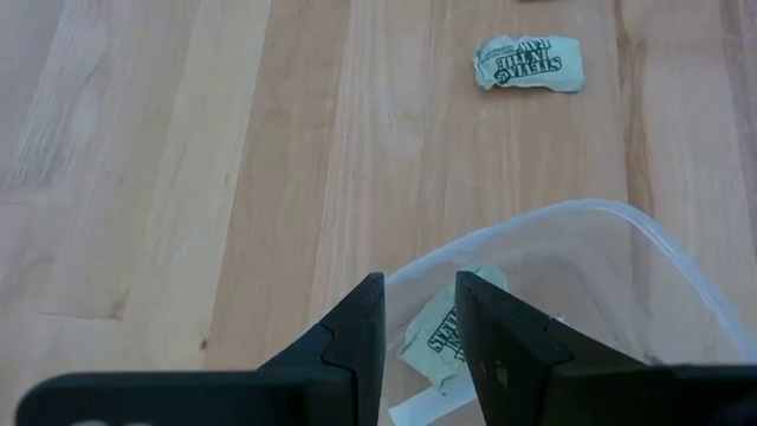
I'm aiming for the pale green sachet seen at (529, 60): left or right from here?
My answer: right.

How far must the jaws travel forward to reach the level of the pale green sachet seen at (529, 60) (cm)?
10.7 centimeters in the pointing direction.

